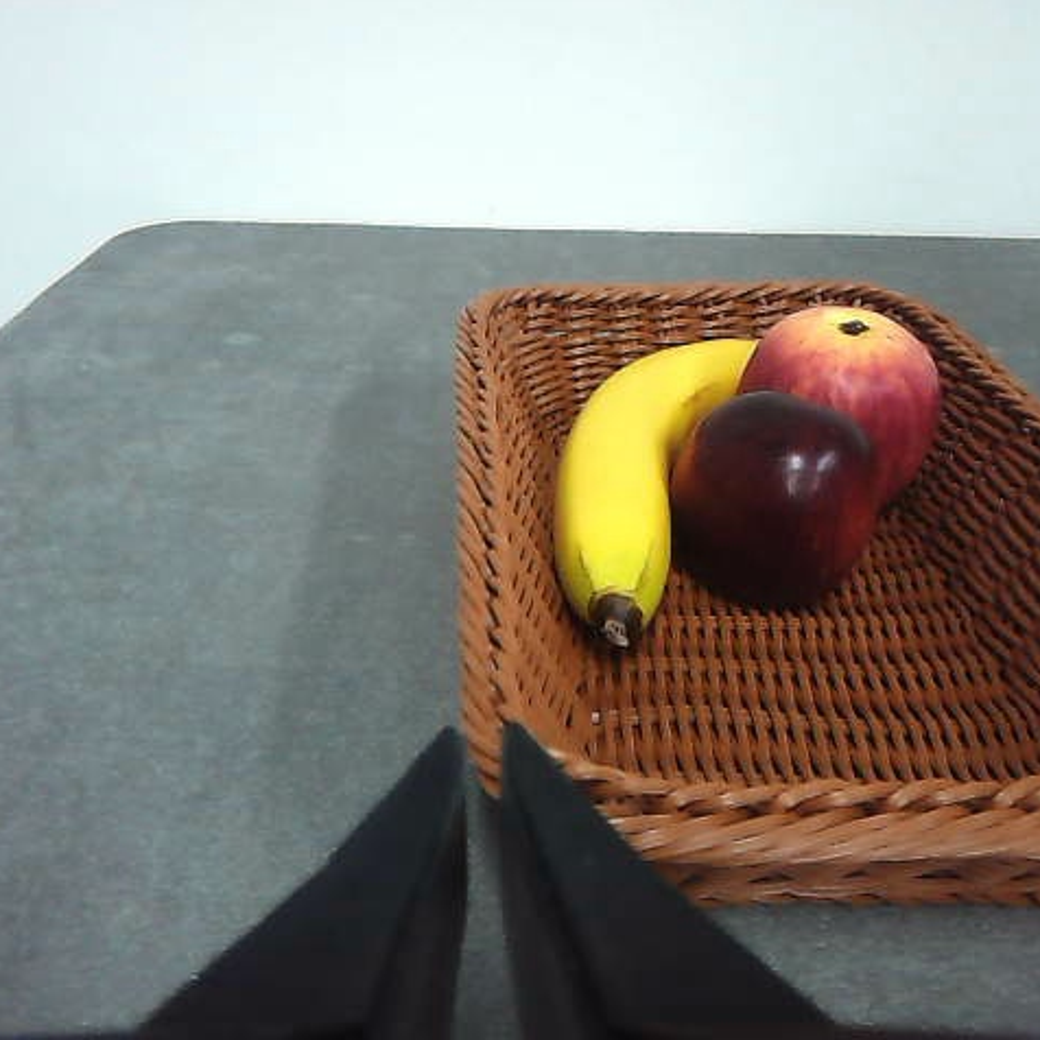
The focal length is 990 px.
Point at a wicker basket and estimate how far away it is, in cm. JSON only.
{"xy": [940, 733], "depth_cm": 28.5}
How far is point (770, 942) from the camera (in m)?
0.238
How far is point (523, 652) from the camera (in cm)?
25.5
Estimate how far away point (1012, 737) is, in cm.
28.2
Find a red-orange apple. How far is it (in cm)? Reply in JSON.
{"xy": [840, 357], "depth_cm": 34.2}
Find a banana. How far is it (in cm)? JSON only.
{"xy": [630, 429], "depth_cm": 34.8}
